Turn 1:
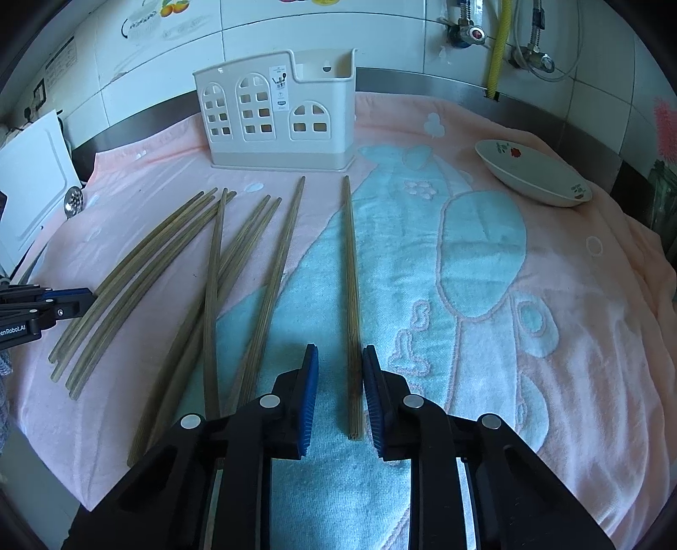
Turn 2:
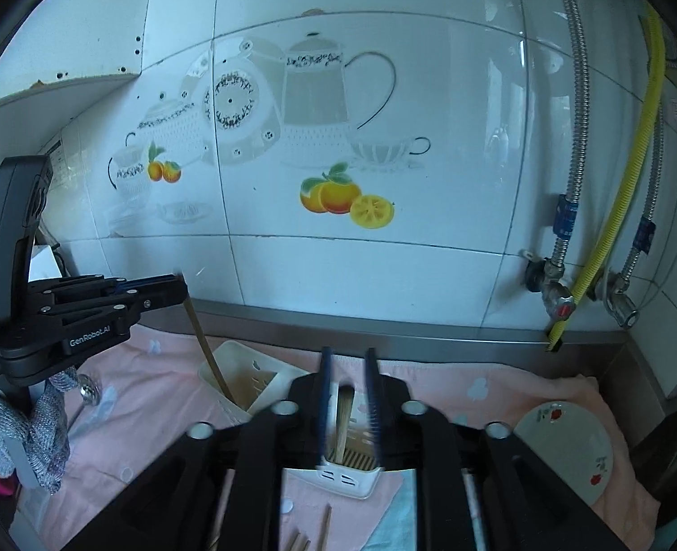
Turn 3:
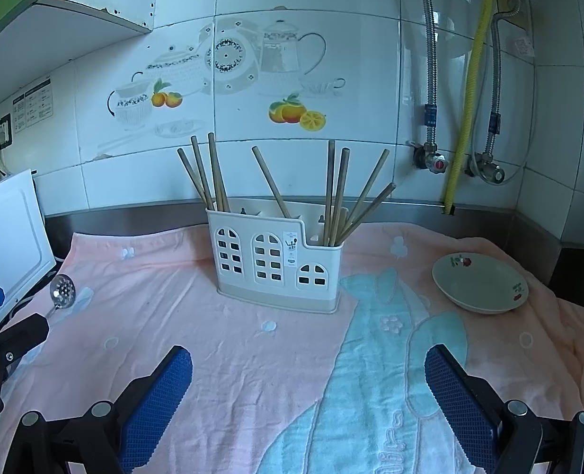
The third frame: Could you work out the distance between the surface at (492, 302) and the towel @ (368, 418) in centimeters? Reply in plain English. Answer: The vector from the surface at (492, 302) to the towel @ (368, 418) has a length of 30.0 centimetres.
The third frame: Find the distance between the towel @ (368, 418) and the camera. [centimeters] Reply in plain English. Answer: The picture puts the towel @ (368, 418) at a depth of 24.8 centimetres.
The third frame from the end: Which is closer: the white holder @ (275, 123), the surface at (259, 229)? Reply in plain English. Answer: Depth-wise, of the white holder @ (275, 123) and the surface at (259, 229), the nearer is the surface at (259, 229).
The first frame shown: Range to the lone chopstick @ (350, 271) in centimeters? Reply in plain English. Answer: The range from the camera to the lone chopstick @ (350, 271) is 16.5 centimetres.
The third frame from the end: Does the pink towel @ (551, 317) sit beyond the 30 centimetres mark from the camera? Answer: No
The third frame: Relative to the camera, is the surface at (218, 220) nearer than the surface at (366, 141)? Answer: Yes
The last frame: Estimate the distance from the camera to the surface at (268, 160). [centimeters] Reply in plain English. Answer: Measured from the camera, the surface at (268, 160) is 51.9 centimetres away.
